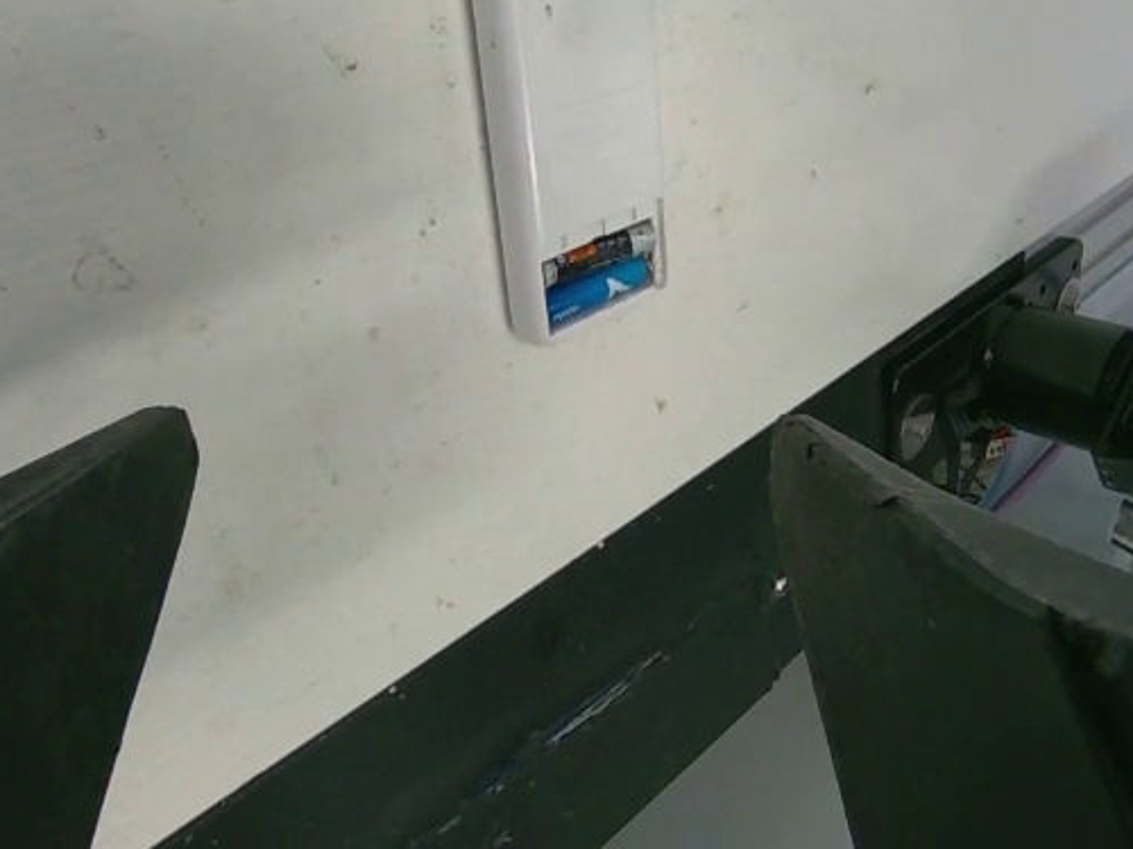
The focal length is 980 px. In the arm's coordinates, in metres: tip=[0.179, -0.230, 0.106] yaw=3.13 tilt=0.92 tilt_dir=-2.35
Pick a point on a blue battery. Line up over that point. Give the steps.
Blue battery: at (576, 295)
Going straight down, the gripper lands at: (202, 303)
Gap right in the image ≈ 0.104 m
Gap up in the image ≈ -0.013 m
Image right, in the arm's axes = (cos(yaw), sin(yaw)) = (cos(3.13), sin(3.13)) = (-1.000, 0.012)
Image up, in the arm's axes = (-sin(yaw), cos(yaw)) = (-0.012, -1.000)
Move = gap right × image right + gap up × image up = 0.104 × (-1.000, 0.012) + (-0.013) × (-0.012, -1.000) = (-0.104, 0.014) m
Goal = tip + move = (0.179, -0.230) + (-0.104, 0.014) = (0.075, -0.216) m
Length of the move = √((-0.104)² + 0.014²) = 0.105 m
Lined up already (within 0.02 m)? 0.105 ≥ 0.02, so no
